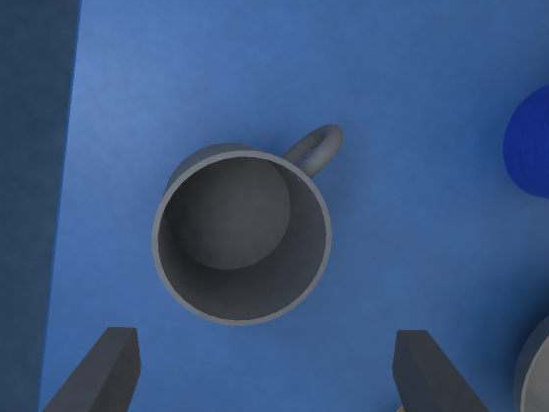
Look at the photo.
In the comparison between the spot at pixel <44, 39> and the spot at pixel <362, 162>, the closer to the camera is the spot at pixel <362, 162>.
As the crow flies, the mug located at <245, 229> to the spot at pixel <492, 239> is 8 inches.
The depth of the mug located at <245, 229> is 12 inches.
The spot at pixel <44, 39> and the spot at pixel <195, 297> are 16 inches apart.
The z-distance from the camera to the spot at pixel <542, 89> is 13 inches.
